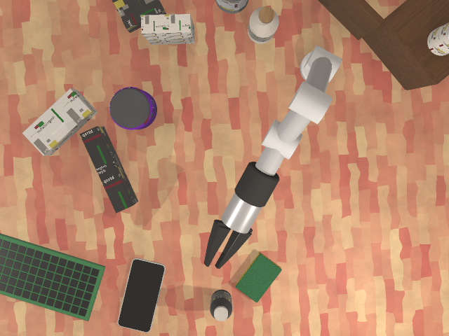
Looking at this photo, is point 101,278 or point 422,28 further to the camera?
point 101,278

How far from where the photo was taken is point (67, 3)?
1.638 m

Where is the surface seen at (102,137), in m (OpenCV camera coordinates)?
(-0.259, -0.065, 1.569)

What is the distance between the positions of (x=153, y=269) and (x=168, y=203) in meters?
0.154

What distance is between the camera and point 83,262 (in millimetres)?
1655

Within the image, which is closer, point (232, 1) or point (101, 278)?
point (232, 1)

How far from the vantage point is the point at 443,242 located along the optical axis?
65.50 inches

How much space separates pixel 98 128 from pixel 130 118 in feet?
0.305

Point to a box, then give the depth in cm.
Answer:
[168,29], 144.6 cm

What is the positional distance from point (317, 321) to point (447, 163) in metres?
0.463

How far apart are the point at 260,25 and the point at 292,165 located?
1.138 ft

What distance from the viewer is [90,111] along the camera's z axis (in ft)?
5.160

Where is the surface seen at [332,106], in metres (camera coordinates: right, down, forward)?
(0.242, -0.137, 1.648)

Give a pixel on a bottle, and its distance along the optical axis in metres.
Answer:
[221,305], 1.559 metres

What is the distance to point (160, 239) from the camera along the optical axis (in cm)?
166.6

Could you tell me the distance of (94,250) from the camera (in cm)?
166.7

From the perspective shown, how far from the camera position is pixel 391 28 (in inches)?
55.17

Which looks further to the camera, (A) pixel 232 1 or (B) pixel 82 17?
(B) pixel 82 17

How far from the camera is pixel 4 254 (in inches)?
65.01
